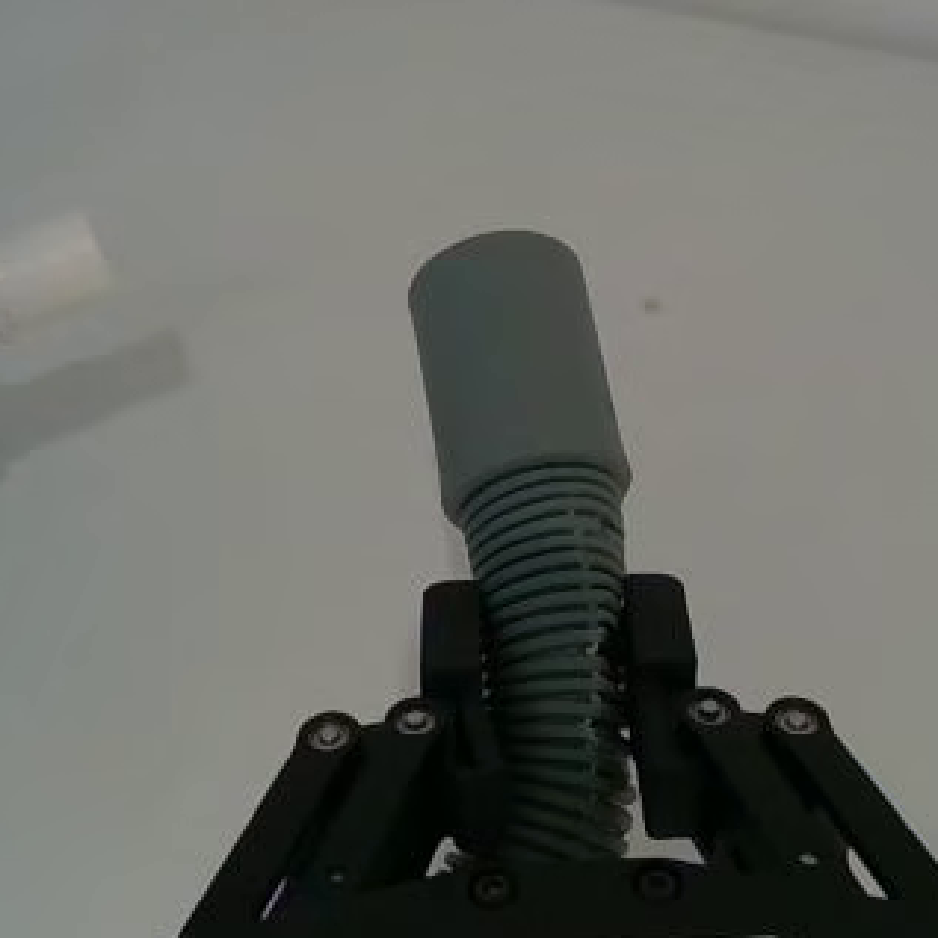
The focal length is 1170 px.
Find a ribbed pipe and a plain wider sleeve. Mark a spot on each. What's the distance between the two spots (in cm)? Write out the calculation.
Ribbed pipe: pixel (560, 590), depth ≈ 16.6 cm
Plain wider sleeve: pixel (510, 365), depth ≈ 17.5 cm
Gap in the image plane ≈ 3.4 cm
Depth gap = 17.5 - 16.6 = 0.9 cm
Straight-line distance = sqrt(gap in the image plane^2 + depth gap^2) = sqrt(3.4^2 + 0.9^2) = 3.5 cm
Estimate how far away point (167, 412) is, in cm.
29.9
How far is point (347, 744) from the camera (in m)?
0.149
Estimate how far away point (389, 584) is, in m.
0.265
